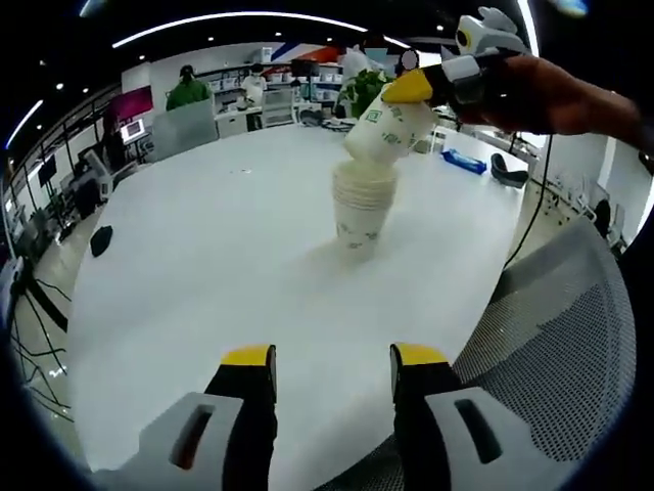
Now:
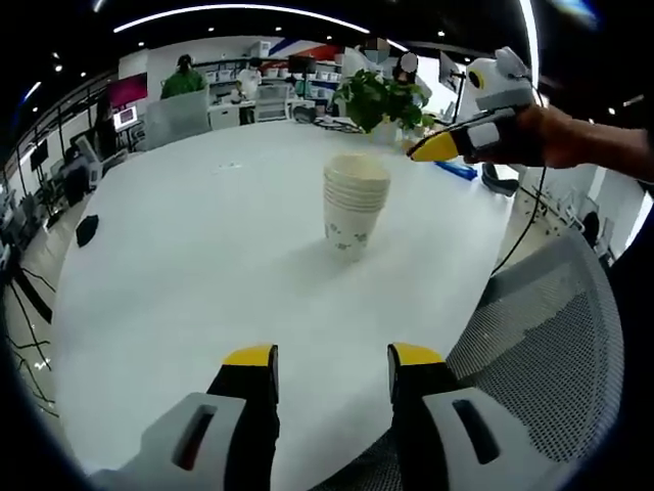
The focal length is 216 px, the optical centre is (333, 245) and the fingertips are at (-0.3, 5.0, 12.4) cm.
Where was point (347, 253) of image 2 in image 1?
[359, 252]
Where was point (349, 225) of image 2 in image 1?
[360, 224]
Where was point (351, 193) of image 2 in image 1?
[360, 192]
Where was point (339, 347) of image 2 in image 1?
[346, 348]
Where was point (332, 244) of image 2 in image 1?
[343, 244]
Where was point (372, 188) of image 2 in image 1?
[380, 186]
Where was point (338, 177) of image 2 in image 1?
[347, 177]
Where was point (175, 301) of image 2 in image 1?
[185, 306]
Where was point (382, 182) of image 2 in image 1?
[391, 179]
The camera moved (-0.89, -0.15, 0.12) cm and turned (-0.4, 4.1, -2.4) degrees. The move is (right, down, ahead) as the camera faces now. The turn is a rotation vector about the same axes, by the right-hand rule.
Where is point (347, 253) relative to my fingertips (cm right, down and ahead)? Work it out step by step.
Match in image 1: (359, 252)
Lens distortion: small
Corrected for the turn = (359, 252) rotated by (0.4, -4.1, 2.4) degrees = (343, 251)
Parallax in x = 343 − 347 = -4 px, too small to triangulate
Depth by eye ≈ 27.2 cm
Right of the camera = (x − centre x) × depth ÷ focal length = (347 − 333) × 27.2 ÷ 216 = 1.8 cm
Down from the camera = (y − centre y) × depth ÷ focal length = (253 − 245) × 27.2 ÷ 216 = 1.0 cm
Offset = (right, down, depth) − fingertips = (1.8, 1.0, 27.2) − (-0.3, 5.0, 12.4) = (2.1, -4.0, 14.8) cm
Would the fingertips close on that exact spot? no
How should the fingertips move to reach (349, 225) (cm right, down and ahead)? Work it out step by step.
Match in image 1: (360, 224)
Lens distortion: small
Corrected for the turn = (360, 224) rotated by (0.4, -4.1, 2.4) degrees = (345, 223)
Parallax in x = 345 − 349 = -4 px, too small to triangulate
Depth by eye ≈ 23.6 cm
Right of the camera = (x − centre x) × depth ÷ focal length = (349 − 333) × 23.6 ÷ 216 = 1.7 cm
Down from the camera = (y − centre y) × depth ÷ focal length = (225 − 245) × 23.6 ÷ 216 = -2.2 cm
Offset = (right, down, depth) − fingertips = (1.7, -2.2, 23.6) − (-0.3, 5.0, 12.4) = (2.0, -7.2, 11.2) cm
Would the fingertips close on that exact spot? no
